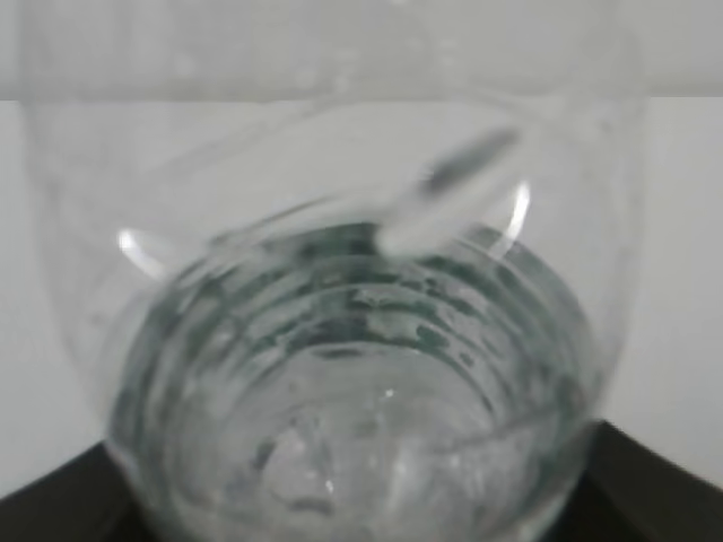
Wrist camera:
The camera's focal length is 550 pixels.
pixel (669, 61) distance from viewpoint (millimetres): 325
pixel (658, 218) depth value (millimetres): 228
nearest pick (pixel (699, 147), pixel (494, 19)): pixel (699, 147)
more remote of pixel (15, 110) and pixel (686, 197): pixel (15, 110)
